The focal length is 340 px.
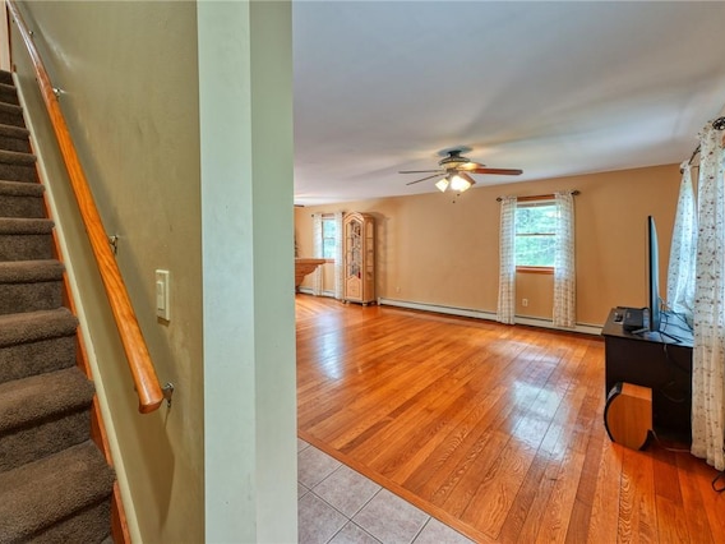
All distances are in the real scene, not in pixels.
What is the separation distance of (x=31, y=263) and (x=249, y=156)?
1424mm

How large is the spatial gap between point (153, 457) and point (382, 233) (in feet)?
21.4

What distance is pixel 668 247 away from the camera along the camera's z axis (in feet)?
14.0

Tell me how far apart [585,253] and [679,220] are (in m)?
1.72

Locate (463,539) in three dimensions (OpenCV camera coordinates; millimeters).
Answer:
(461, 1216, 1528)

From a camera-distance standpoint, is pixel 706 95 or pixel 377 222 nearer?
pixel 706 95

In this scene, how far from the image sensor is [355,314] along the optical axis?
6.39 m

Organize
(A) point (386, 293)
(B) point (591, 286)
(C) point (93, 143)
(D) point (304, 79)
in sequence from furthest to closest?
1. (A) point (386, 293)
2. (B) point (591, 286)
3. (D) point (304, 79)
4. (C) point (93, 143)

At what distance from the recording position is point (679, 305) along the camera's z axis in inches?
124

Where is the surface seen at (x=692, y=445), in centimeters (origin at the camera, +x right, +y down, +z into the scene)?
(209, 109, 213)

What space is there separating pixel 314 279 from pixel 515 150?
598 centimetres

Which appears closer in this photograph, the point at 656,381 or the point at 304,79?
the point at 304,79

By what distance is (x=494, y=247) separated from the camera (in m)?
5.68

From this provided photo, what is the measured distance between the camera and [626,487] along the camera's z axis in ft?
6.19

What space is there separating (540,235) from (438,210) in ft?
6.01

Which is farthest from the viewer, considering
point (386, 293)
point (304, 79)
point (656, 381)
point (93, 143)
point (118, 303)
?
point (386, 293)

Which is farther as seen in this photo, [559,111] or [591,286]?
[591,286]

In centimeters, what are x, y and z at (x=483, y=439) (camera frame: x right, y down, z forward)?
(83, 116, 232)

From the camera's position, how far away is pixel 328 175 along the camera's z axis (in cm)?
478

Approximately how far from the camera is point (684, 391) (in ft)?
7.65

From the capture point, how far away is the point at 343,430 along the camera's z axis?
2.43 m

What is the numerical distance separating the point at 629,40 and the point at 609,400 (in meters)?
2.19

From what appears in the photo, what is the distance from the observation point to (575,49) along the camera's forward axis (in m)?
1.70
